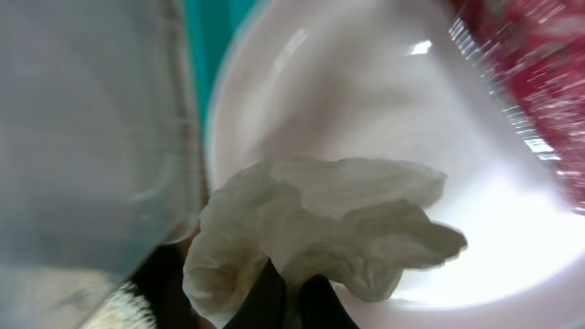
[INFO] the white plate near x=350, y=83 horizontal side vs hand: Right.
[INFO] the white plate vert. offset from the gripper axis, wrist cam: Up 4.8 centimetres.
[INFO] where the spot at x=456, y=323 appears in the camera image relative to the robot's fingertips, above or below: Below.
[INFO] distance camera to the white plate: 12.4 centimetres.
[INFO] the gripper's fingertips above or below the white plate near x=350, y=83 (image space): Below.
